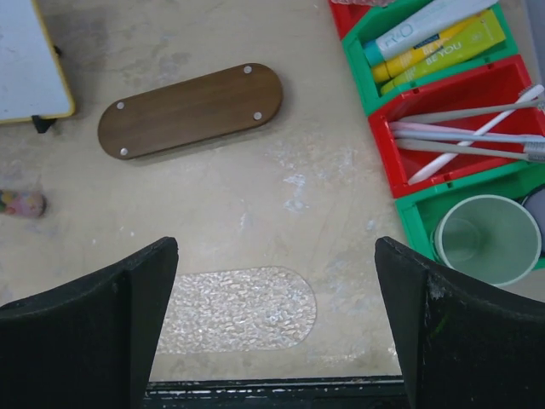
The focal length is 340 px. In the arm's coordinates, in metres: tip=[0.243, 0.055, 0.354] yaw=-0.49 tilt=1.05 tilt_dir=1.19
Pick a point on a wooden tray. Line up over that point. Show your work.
Wooden tray: at (237, 98)
Where the gripper would land: (324, 254)
Error right in the image ≈ -0.121 m
Error up in the image ≈ 0.233 m
Image right, in the arm's axes = (cos(yaw), sin(yaw)) = (cos(-0.49), sin(-0.49)) = (0.882, -0.471)
Image up, in the arm's axes = (-sin(yaw), cos(yaw)) = (0.471, 0.882)
Move = error right × image right + error up × image up = -0.121 × (0.882, -0.471) + 0.233 × (0.471, 0.882) = (0.003, 0.262) m
New position = tip + move = (0.243, 0.055) + (0.003, 0.262) = (0.246, 0.317) m
Length of the move = √(0.003² + 0.262²) = 0.262 m
Lined up before the move (within 0.02 m)? 0.262 ≥ 0.02, so no
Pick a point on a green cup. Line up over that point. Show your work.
Green cup: at (487, 239)
Where the gripper would land: (324, 254)
Error right in the image ≈ 0.203 m
Error up in the image ≈ 0.015 m
Image right, in the arm's axes = (cos(yaw), sin(yaw)) = (cos(-0.49), sin(-0.49)) = (0.882, -0.471)
Image up, in the arm's axes = (-sin(yaw), cos(yaw)) = (0.471, 0.882)
Move = error right × image right + error up × image up = 0.203 × (0.882, -0.471) + 0.015 × (0.471, 0.882) = (0.186, -0.082) m
New position = tip + move = (0.243, 0.055) + (0.186, -0.082) = (0.429, -0.027) m
Length of the move = √(0.186² + (-0.082)²) = 0.203 m
Lined up before the move (within 0.02 m)? 0.203 ≥ 0.02, so no
